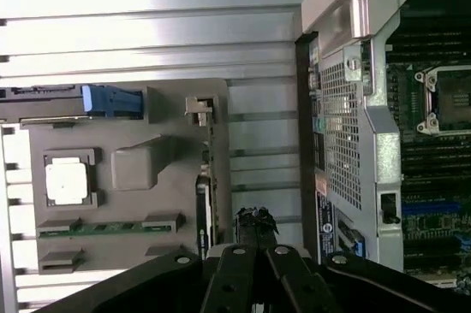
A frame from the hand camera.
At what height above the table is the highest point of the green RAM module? It reaches 33 mm.
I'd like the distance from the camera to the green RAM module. Somewhere near 353 mm.
